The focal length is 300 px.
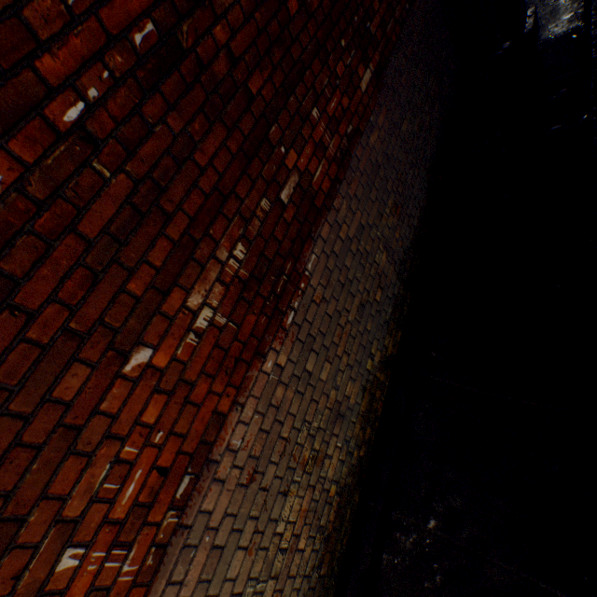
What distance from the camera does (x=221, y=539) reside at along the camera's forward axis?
65.2 inches

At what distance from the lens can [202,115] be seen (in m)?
1.48

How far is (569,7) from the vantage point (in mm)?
5191

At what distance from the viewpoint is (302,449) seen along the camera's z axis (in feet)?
6.96

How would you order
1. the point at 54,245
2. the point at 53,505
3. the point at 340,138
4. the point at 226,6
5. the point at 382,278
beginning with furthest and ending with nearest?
1. the point at 382,278
2. the point at 340,138
3. the point at 226,6
4. the point at 53,505
5. the point at 54,245

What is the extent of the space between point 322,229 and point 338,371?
1138 mm

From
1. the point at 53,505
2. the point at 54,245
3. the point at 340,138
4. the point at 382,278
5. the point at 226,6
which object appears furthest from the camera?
the point at 382,278

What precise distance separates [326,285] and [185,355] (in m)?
1.21

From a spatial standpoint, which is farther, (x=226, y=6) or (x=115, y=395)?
(x=226, y=6)

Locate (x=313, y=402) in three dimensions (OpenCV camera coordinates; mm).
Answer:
(114, 771, 2213)

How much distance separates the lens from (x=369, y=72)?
281cm

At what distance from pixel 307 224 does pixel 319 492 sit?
2001 mm

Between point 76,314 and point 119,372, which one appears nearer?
point 76,314

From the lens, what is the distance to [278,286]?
6.46ft

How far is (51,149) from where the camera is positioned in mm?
982

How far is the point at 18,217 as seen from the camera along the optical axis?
94cm

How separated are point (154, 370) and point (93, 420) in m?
0.29

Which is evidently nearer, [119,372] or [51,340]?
[51,340]

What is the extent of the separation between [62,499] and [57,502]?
0.02 meters

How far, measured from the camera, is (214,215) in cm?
160

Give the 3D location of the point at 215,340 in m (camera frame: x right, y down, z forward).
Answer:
(-0.45, 0.23, 1.63)

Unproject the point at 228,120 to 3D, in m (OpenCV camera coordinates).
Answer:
(-0.38, -0.96, 1.62)

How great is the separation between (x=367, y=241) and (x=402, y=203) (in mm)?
880
